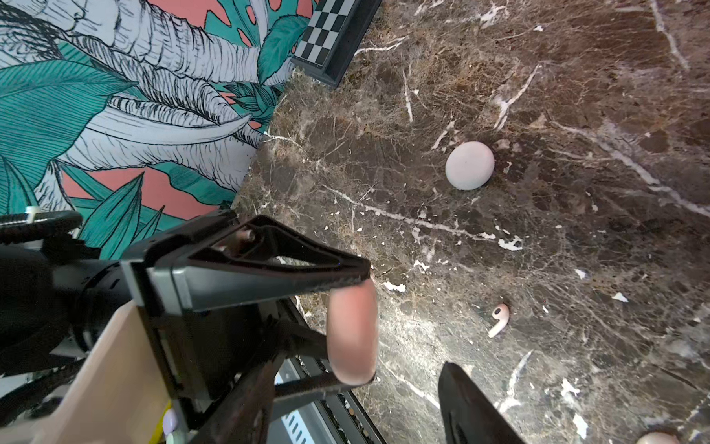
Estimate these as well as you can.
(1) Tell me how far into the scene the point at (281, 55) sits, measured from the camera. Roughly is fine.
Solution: Somewhere near 614 mm.
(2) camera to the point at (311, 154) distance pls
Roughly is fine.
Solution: 492 mm or so.
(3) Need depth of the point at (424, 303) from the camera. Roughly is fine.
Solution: That's 304 mm.
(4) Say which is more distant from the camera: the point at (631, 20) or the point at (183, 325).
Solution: The point at (631, 20) is farther.
